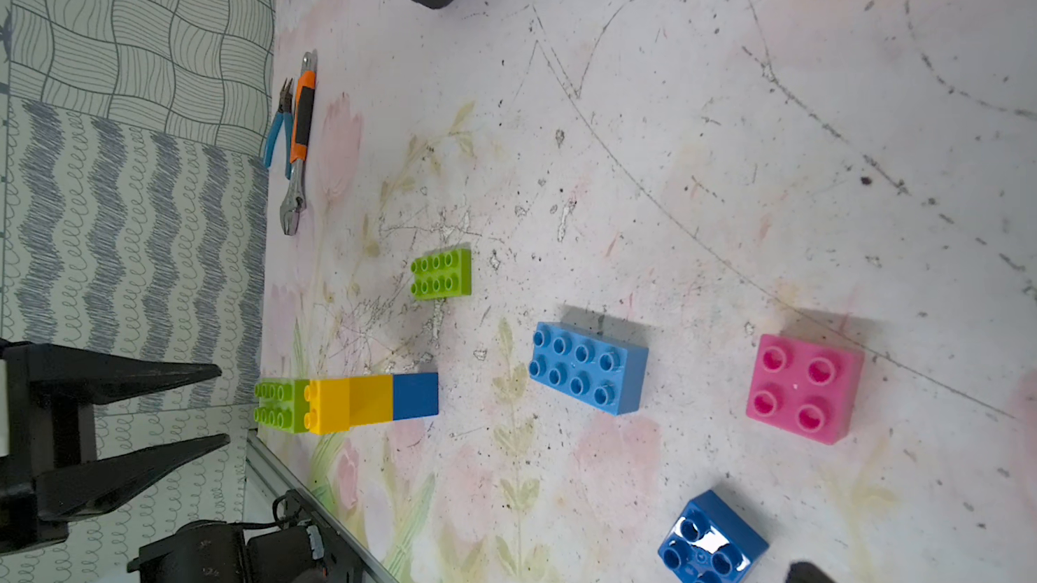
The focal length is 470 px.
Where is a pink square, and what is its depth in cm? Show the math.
Pixel: (806, 378)
Opposite edges: (795, 434), (813, 343)
Size in pixels = √((813 - 795)² + (434 - 343)²) = 93 px
Actual size ≈ 3.2 cm
Distance = focal length · actual size / size in pixels = 470 · 3.2 / 93 = 16.2 cm
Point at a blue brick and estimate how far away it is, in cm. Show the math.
Pixel: (713, 550)
Opposite edges: (680, 580), (739, 518)
Size in pixels = √((739 - 680)² + (580 - 518)²) = 86 px
Actual size ≈ 3.6 cm
Distance = focal length · actual size / size in pixels = 470 · 3.6 / 86 = 19.7 cm
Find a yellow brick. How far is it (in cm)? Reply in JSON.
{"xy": [326, 392], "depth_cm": 29.8}
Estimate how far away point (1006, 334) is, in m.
0.150
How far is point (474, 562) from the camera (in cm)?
33.9
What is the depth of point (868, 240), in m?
0.176
